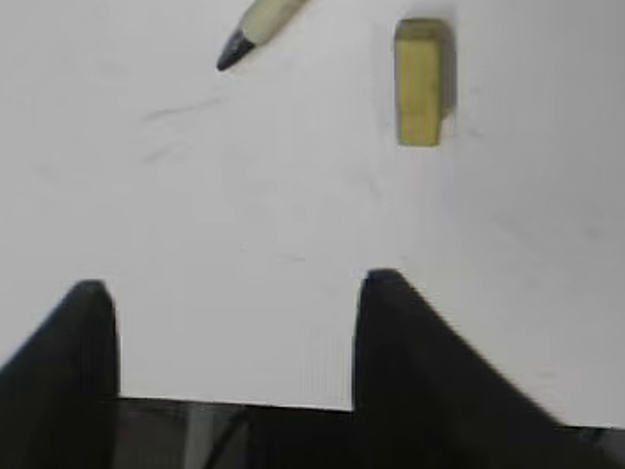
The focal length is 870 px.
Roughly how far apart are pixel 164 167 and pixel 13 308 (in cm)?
9.3

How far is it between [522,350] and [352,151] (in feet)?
0.293

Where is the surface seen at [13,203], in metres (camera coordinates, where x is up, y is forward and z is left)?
(0.011, 0.302, 0.106)

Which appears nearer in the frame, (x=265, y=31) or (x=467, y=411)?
(x=467, y=411)

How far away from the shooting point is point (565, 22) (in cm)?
23.9

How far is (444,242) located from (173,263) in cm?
9.4

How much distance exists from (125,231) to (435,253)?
0.106 m

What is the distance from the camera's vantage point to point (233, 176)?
0.923 ft

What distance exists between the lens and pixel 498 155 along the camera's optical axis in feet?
0.860

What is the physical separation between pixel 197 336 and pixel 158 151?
75mm

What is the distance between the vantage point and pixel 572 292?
0.927ft

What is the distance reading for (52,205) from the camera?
0.299m

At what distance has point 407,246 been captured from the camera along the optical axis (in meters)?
0.284

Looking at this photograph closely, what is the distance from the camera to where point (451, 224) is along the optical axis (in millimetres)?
277

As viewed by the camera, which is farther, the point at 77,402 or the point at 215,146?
the point at 215,146

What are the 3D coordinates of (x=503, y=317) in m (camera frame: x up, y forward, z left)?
(-0.026, 0.292, -0.061)

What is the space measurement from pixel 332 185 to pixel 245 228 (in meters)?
0.035

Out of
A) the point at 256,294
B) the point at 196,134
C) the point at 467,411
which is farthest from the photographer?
the point at 256,294

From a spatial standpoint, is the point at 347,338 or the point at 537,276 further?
the point at 347,338

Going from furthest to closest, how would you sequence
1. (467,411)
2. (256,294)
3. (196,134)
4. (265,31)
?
1. (256,294)
2. (196,134)
3. (265,31)
4. (467,411)

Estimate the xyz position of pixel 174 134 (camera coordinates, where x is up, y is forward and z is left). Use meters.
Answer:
(0.032, 0.276, 0.044)

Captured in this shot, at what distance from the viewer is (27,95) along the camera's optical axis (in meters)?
0.278

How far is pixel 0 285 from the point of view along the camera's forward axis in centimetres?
32.3
